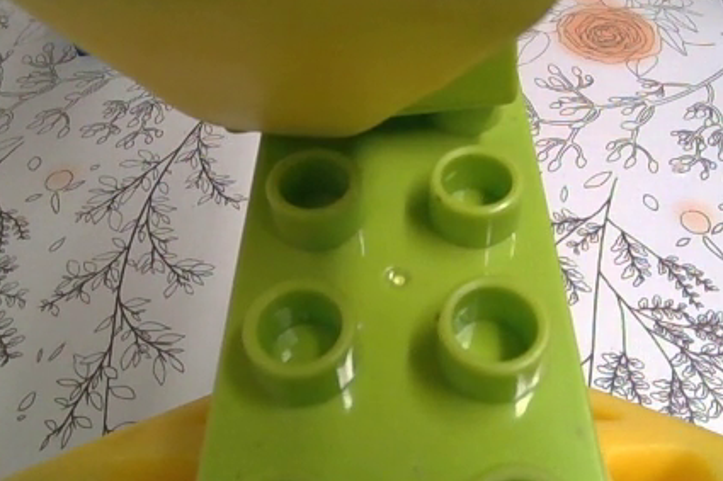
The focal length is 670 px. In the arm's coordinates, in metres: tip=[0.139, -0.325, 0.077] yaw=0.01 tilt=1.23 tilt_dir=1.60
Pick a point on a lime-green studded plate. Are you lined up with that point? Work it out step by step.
Lime-green studded plate: pixel (390, 340)
Spot straight below the gripper: (401, 415)
Error right in the image ~ 0.000 m
Error up in the image ~ -0.012 m (measured in the arm's xy plane; from this camera angle, the point appears above the landing spot)
Image right, in the arm's axes = (cos(yaw), sin(yaw)) = (cos(0.01), sin(0.01)) = (1.000, 0.010)
Image up, in the arm's axes = (-sin(yaw), cos(yaw)) = (-0.010, 1.000)
Move = error right * image right + error up * image up = 0.000 * (1.000, 0.010) + (-0.012) * (-0.010, 1.000) = (0.000, -0.012) m
Target = tip + move = (0.139, -0.325) + (0.000, -0.012) = (0.139, -0.337) m
Distance to move = sqrt(0.000**2 + (-0.012)**2) = 0.012 m
Lined up (within 0.02 m)? 0.012 < 0.02, so yes
